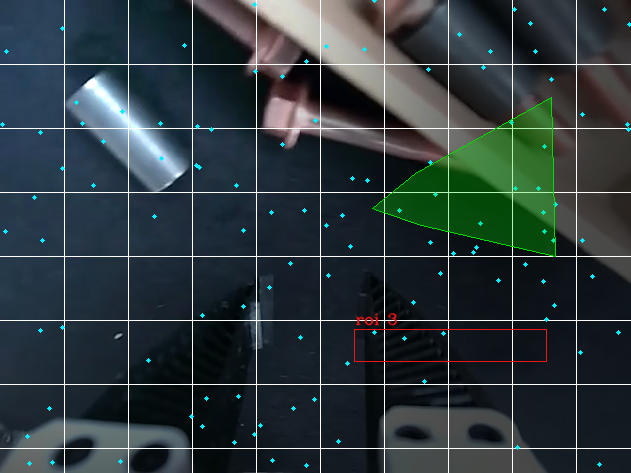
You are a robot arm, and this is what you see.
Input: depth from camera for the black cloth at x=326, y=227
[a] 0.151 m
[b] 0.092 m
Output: a
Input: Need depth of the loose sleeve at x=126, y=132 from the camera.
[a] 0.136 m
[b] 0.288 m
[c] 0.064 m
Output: a
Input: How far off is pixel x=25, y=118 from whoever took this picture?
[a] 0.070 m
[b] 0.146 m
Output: b
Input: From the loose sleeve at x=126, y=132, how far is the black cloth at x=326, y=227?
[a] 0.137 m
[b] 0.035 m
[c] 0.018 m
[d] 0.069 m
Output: d
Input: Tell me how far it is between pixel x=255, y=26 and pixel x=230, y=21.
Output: 0.007 m
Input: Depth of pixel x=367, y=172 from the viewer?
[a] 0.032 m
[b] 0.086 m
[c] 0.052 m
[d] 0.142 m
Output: d
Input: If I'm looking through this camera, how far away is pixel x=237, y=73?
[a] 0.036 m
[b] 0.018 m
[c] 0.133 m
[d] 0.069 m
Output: c
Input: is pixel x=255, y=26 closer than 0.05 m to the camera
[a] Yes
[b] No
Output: b
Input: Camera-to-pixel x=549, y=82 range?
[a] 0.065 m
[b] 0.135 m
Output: b
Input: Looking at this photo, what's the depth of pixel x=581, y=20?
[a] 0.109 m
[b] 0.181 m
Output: a
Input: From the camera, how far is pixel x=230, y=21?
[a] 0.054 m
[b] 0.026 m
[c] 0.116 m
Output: c
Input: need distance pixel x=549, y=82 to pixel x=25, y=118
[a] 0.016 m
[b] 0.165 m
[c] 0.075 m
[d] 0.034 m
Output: b
